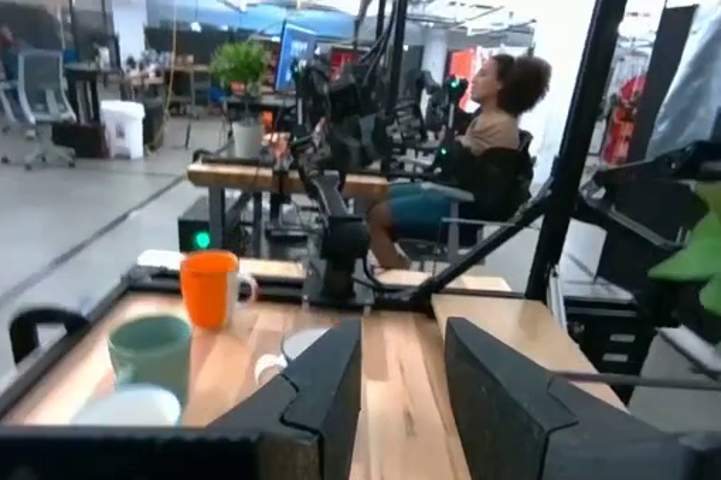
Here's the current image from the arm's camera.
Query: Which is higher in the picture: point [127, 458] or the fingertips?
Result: the fingertips
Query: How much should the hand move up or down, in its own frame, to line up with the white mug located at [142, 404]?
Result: down by 8.0 inches
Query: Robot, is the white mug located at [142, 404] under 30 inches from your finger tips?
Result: yes
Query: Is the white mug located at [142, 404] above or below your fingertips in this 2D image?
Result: below
